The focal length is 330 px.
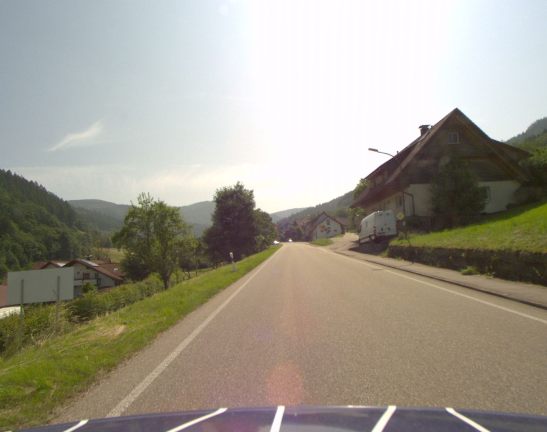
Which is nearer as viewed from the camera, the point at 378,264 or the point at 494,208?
the point at 378,264

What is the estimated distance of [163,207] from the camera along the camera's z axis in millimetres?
26494

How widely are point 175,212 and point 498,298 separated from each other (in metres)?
23.9

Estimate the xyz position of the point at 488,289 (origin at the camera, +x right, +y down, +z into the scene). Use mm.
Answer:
(6145, 2116, 9087)

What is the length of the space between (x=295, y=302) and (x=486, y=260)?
22.7 ft

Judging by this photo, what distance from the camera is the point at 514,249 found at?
968 centimetres

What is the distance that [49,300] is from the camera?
22.9 feet

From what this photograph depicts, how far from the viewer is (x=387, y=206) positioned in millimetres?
35703

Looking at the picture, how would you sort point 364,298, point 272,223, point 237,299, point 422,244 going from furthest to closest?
point 272,223 > point 422,244 > point 237,299 > point 364,298

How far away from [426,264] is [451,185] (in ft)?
51.9

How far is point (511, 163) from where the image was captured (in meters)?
30.4

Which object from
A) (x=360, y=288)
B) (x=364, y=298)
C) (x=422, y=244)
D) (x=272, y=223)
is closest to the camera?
(x=364, y=298)

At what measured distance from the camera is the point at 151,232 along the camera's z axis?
25.8 m

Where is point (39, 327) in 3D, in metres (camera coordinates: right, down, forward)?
(-11.68, 5.62, 16.32)

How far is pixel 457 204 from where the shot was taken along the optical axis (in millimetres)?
27345

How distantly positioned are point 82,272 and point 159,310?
52.0 meters

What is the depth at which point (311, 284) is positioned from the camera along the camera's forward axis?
40.3 ft

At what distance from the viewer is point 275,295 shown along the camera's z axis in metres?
9.90

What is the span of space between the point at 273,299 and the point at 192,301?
89.3 inches

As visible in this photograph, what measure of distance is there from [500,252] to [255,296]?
25.7ft

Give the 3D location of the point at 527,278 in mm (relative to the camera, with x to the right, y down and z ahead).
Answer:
(7041, 1748, 8793)

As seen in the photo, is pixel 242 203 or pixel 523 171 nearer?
pixel 523 171

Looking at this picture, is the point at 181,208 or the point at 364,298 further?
the point at 181,208
